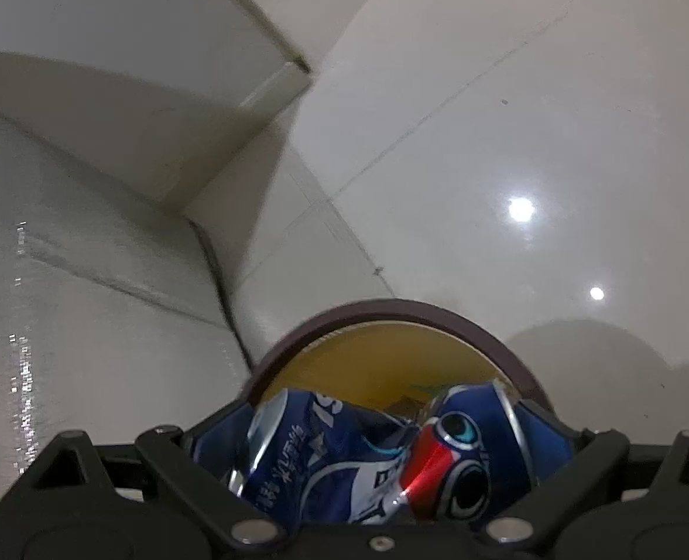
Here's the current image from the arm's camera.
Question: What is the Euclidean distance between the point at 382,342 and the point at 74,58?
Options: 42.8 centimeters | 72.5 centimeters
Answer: 72.5 centimeters

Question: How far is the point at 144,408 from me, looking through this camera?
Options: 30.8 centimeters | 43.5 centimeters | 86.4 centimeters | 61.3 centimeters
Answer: 43.5 centimeters

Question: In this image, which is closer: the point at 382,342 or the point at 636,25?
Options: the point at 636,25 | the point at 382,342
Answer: the point at 382,342

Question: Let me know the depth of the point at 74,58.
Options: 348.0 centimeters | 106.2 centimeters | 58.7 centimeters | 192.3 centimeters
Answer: 58.7 centimeters

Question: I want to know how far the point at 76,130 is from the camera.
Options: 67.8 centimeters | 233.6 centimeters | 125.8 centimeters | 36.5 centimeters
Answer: 67.8 centimeters

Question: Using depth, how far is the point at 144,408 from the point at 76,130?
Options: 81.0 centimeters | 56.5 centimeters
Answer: 56.5 centimeters

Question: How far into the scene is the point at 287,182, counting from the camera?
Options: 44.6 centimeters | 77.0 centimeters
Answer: 77.0 centimeters

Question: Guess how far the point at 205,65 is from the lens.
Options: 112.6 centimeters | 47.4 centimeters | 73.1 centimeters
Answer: 73.1 centimeters

